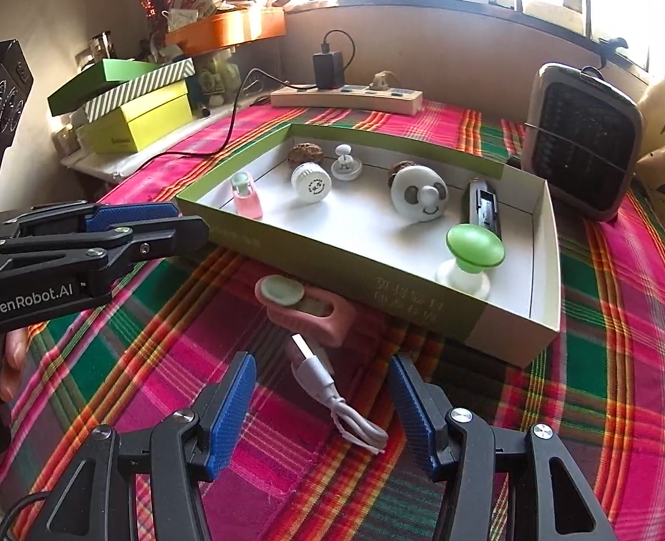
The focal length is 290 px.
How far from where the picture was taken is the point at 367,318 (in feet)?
0.486

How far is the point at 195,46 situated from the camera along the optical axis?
439mm

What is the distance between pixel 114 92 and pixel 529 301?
585mm

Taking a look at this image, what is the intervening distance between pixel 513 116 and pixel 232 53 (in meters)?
0.561

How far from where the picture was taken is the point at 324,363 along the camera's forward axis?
12.1 centimetres

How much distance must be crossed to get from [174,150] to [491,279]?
41.5cm

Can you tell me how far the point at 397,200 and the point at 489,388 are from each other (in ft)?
0.422

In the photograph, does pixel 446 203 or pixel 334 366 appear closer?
pixel 334 366

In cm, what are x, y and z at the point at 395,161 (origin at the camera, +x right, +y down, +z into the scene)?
(5.5, -9.4, 23.7)

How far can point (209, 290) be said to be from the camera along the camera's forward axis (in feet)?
0.553

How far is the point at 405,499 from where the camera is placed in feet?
0.286

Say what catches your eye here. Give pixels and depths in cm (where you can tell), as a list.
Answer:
- white cable [336,394]
- box [545,275]: 13.4 cm

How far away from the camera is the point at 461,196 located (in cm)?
21.5

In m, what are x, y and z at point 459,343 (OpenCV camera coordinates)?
(0.064, 0.036, 0.134)

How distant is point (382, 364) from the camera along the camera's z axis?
131 millimetres

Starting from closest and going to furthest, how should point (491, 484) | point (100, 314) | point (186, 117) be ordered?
1. point (491, 484)
2. point (100, 314)
3. point (186, 117)

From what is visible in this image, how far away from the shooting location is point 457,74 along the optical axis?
16.81 inches

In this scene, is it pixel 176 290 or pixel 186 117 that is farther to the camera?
pixel 186 117
